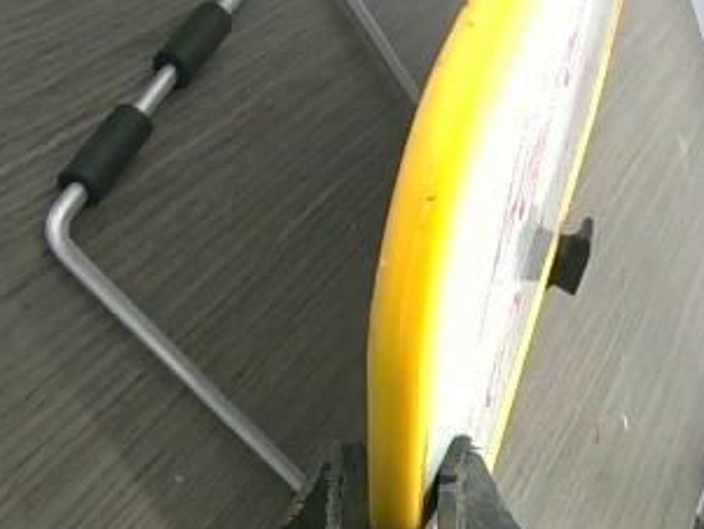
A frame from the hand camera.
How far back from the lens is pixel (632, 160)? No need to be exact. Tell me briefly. Maybe 515 mm.
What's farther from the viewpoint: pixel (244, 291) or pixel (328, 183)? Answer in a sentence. I'd go with pixel (328, 183).
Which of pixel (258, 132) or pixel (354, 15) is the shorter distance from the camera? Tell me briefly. Should be pixel (258, 132).
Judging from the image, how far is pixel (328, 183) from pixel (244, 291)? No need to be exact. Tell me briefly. 55 mm or so.
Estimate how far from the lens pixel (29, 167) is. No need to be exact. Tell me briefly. Estimated at 209 mm.
